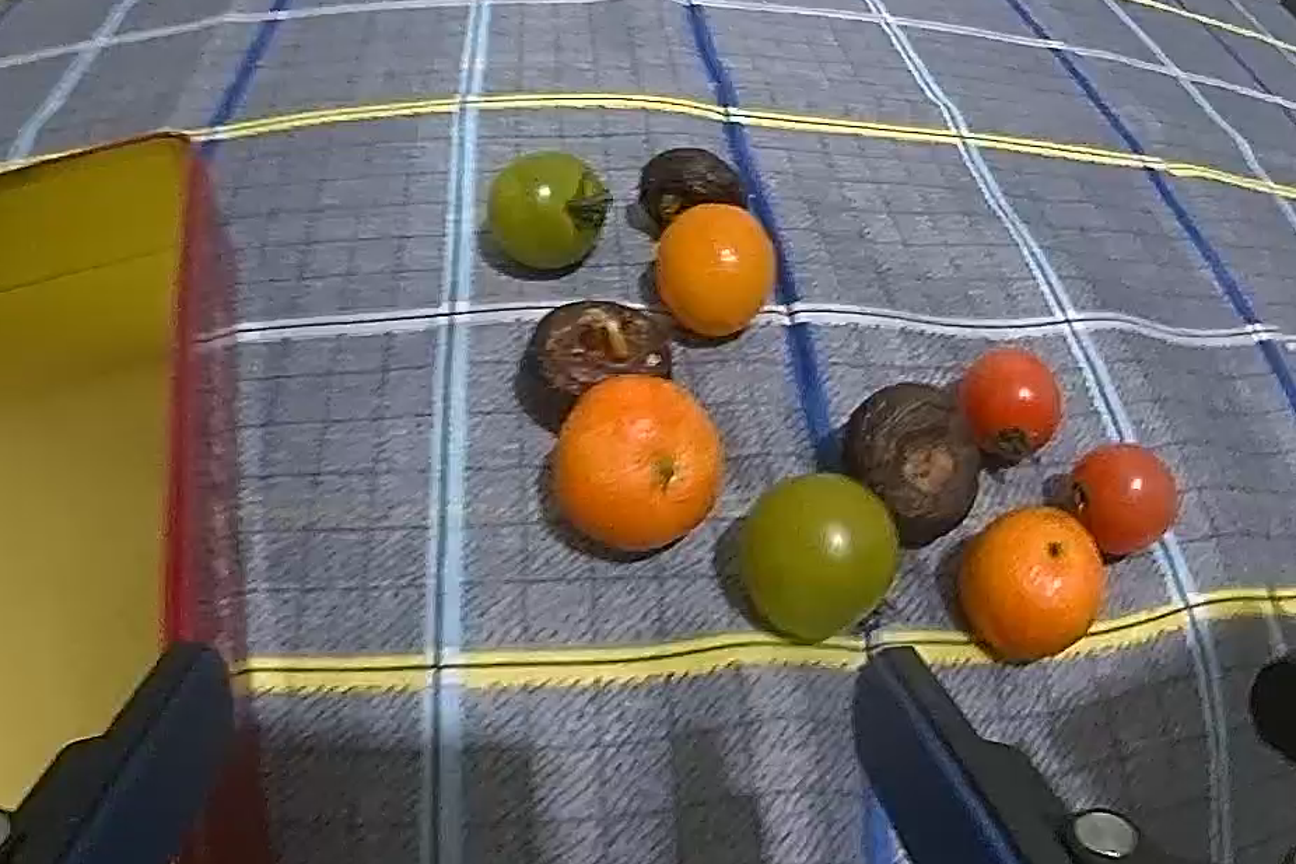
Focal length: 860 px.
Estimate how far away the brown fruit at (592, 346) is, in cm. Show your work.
Actual span ≈ 4.0 cm
Endpoints: (531, 365), (670, 323)
Span in the image = sqrt((670 - 531)^2 + (365 - 323)^2) = 145 px
Distance = focal length * actual span / span in the image = 860 * 4.0 / 145 = 23.7 cm
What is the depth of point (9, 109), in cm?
34.8
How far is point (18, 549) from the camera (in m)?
0.21
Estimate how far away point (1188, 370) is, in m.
0.24
